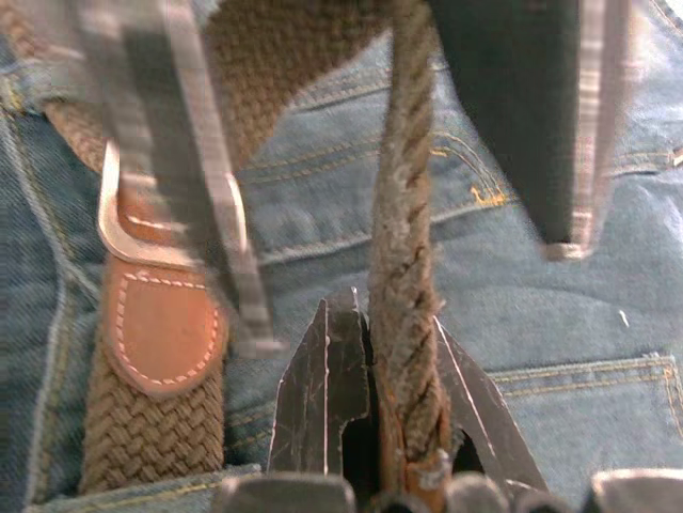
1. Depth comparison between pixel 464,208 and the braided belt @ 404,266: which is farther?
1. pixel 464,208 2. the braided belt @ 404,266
1
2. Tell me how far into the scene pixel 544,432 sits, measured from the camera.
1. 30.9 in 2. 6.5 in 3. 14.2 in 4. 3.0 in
2
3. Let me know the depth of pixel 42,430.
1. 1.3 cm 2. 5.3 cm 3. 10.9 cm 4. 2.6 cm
3
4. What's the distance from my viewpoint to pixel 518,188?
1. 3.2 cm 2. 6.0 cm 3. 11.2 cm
2
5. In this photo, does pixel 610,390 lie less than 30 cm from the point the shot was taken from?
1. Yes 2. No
1
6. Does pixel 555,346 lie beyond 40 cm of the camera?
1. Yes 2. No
2
